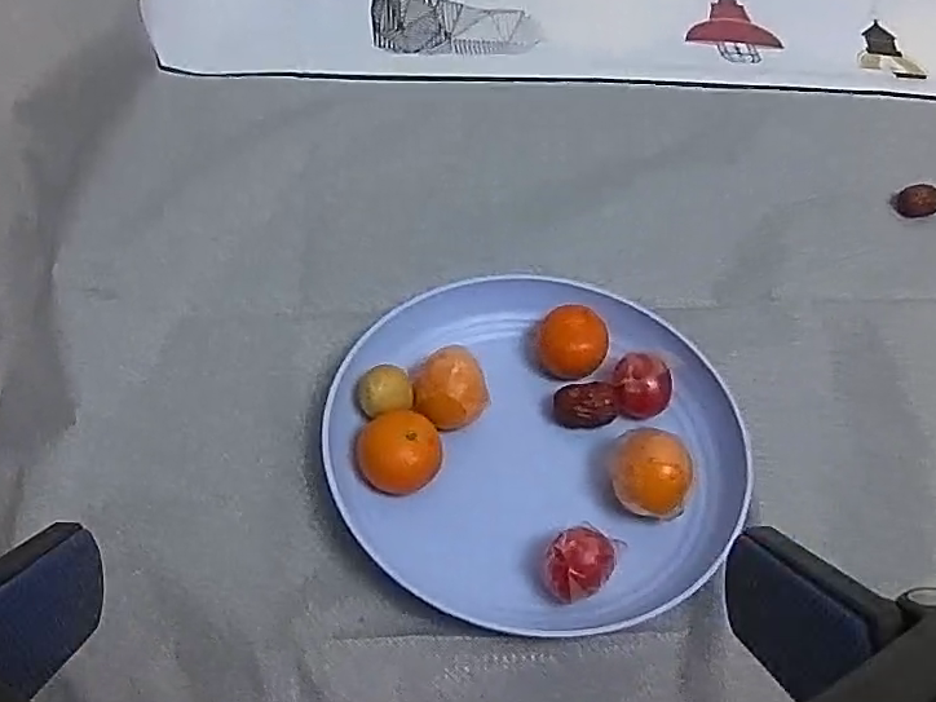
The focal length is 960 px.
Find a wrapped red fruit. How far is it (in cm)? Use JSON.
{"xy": [579, 560], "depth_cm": 38.6}
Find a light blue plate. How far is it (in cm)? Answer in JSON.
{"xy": [515, 551], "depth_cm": 41.5}
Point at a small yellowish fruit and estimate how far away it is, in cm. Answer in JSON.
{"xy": [385, 392], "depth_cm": 44.1}
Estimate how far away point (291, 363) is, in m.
0.48
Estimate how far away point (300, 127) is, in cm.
60.2
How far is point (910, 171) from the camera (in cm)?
61.2
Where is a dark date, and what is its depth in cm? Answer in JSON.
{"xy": [586, 405], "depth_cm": 45.4}
